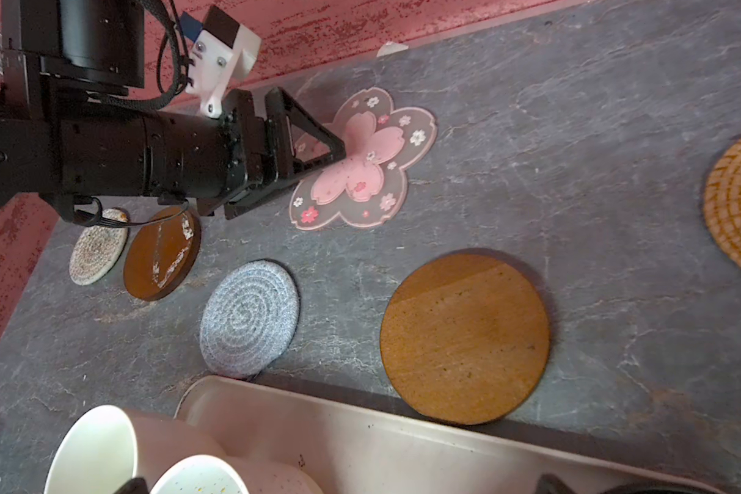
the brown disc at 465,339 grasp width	108 mm
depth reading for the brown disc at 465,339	270 mm
